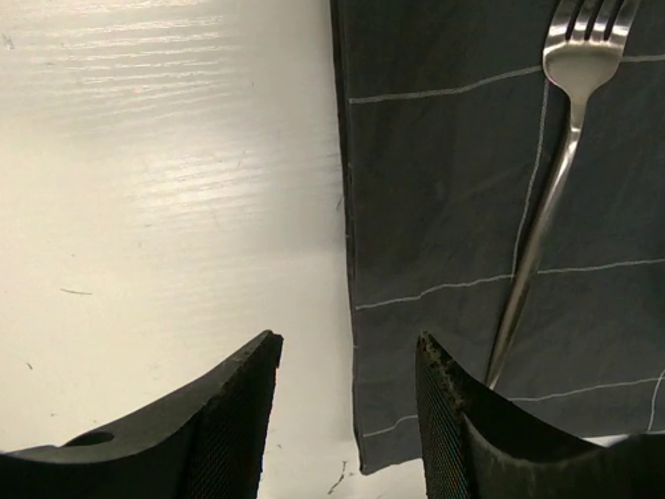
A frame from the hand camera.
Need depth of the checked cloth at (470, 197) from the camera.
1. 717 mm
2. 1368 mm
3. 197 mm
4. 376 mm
3. 197 mm
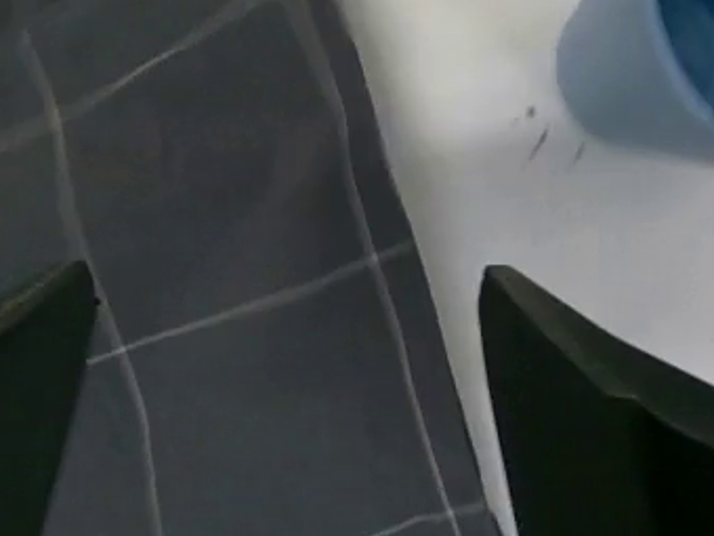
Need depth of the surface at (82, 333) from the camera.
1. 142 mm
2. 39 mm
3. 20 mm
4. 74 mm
1. 142 mm
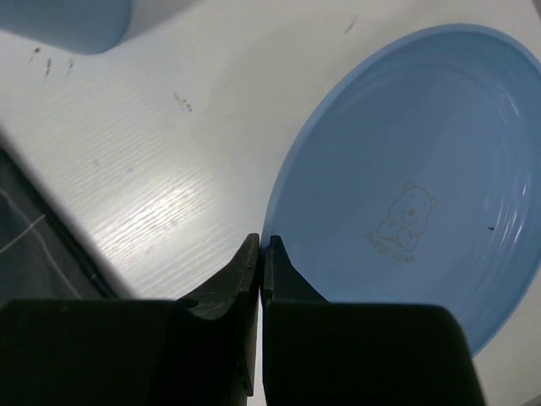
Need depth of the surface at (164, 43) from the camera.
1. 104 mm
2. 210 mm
2. 210 mm
